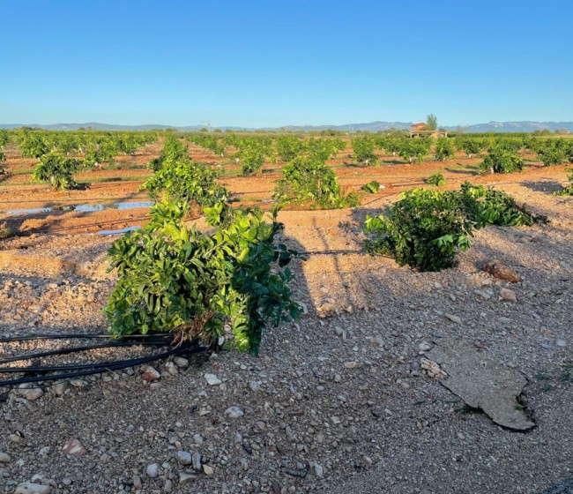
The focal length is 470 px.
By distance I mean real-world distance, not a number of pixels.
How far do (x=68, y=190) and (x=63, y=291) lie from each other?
1451 centimetres

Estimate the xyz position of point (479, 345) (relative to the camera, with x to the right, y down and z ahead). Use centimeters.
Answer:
(208, 106, 506)

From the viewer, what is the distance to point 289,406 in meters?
3.90

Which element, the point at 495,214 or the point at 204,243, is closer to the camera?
the point at 204,243

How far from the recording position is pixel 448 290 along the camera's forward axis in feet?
20.9

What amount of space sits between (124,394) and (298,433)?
144 cm

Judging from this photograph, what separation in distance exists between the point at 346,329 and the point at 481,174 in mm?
20641

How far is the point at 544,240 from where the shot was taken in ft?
28.0

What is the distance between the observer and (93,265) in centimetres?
753

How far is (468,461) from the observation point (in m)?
3.44

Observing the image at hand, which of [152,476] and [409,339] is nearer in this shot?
[152,476]

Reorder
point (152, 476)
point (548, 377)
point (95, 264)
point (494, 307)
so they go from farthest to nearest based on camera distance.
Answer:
1. point (95, 264)
2. point (494, 307)
3. point (548, 377)
4. point (152, 476)

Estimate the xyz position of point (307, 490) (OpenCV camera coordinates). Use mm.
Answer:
(140, 1637, 3152)

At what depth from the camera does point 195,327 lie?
423 cm

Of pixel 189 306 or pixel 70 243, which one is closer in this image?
pixel 189 306

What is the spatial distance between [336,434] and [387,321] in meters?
2.05

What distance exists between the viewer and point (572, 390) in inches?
169

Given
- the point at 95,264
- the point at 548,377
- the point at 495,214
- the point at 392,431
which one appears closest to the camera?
the point at 392,431

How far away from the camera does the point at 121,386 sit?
12.7ft

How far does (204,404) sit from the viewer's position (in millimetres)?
3785

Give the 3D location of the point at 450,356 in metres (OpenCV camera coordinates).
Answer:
(1.69, 1.13, 4.82)

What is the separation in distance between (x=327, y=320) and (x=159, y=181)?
823 centimetres

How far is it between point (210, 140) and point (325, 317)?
38.3m
